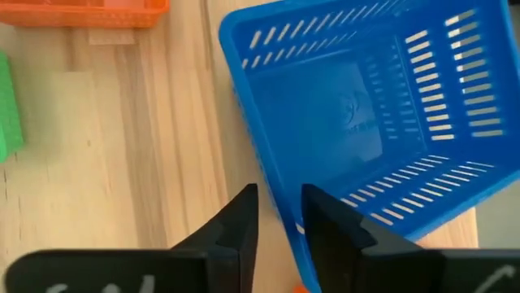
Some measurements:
Hit the blue basket @ (376, 80) sideways toward the farthest side edge of the frame. Which way is that, right or left?
Answer: Left.
If the image is split into two equal columns numbered 0 and 1 from the left, which holds the orange basket @ (87, 13), column 0 or column 1?
Answer: Column 0.
Suppose the image is cut in two down the middle and only the right piece is saved. Is the part of the blue basket @ (376, 80) in the saved piece?
Answer: Yes.
